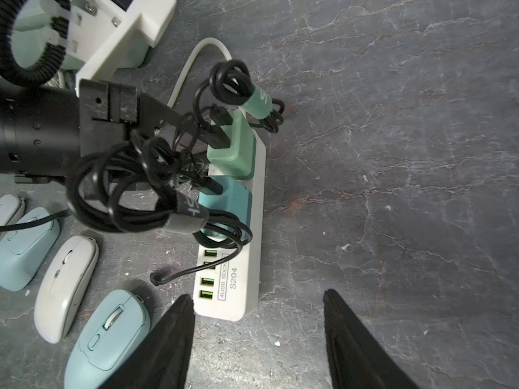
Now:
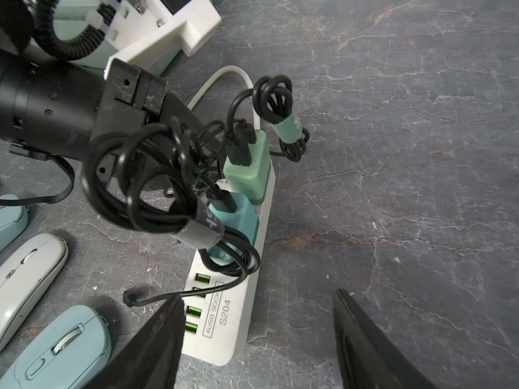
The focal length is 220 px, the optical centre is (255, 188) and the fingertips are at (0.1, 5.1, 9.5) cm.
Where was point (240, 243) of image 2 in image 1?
[229, 222]
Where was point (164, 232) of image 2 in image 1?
[150, 228]
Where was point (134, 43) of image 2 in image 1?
[96, 51]
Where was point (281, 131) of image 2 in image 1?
[250, 109]
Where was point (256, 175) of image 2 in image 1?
[237, 154]
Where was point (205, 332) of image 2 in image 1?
[220, 297]
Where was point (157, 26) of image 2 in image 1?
[114, 26]
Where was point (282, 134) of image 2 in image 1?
[252, 112]
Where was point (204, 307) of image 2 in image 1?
[215, 276]
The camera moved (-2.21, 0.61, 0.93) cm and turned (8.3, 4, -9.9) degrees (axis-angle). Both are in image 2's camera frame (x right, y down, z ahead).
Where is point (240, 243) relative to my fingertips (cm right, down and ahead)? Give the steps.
Same point in image 1: (229, 222)
Lens distortion: small
Without the rotation = (229, 222) rotated by (-8.3, -4, 9.9) degrees = (204, 249)
Parallax in x = 204 − 240 = -36 px
Pixels from centre = 204 − 255 = -51 px
Depth = (focal length × move right − pixels from centre × move ahead) ÷ parallax = (220 × (-2.21) − (-51) × 0.93) ÷ (-36) = (-486.2 − (-47.43)) ÷ (-36) = -438.77 ÷ (-36) = 12.2 cm
Right of the camera ≈ -0.8 cm
Down from the camera ≈ 2.9 cm
From the fingertips = (right, down, depth) − fingertips = (-0.8, 2.9, 12.2) − (0.1, 5.1, 9.5) = (-0.9, -2.2, 2.7) cm
Between the fingers? no
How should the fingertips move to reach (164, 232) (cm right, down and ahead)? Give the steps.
Same point in image 1: (150, 228)
Lens distortion: small
Without the rotation = (150, 228) rotated by (-8.3, -4, 9.9) degrees = (118, 242)
Parallax in x = 118 − 164 = -46 px
Pixels from centre = 118 − 255 = -137 px
Depth = (focal length × move right − pixels from centre × move ahead) ÷ parallax = (220 × (-2.21) − (-137) × 0.93) ÷ (-46) = (-486.2 − (-127.41)) ÷ (-46) = -358.79 ÷ (-46) = 7.8 cm
Right of the camera = (x − centre x) × depth ÷ focal length = (164 − 255) × 7.8 ÷ 220 = -3.2 cm
Down from the camera = (y − centre y) × depth ÷ focal length = (232 − 188) × 7.8 ÷ 220 = 1.6 cm
From the fingertips = (right, down, depth) − fingertips = (-3.2, 1.6, 7.8) − (0.1, 5.1, 9.5) = (-3.3, -3.5, -1.7) cm
Between the fingers? no
